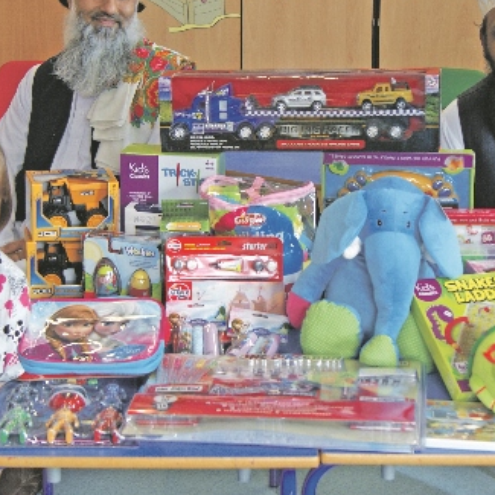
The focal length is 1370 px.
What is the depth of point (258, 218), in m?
2.902
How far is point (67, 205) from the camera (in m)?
2.986
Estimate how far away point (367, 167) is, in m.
3.027
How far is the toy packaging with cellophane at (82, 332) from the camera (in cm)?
268.0
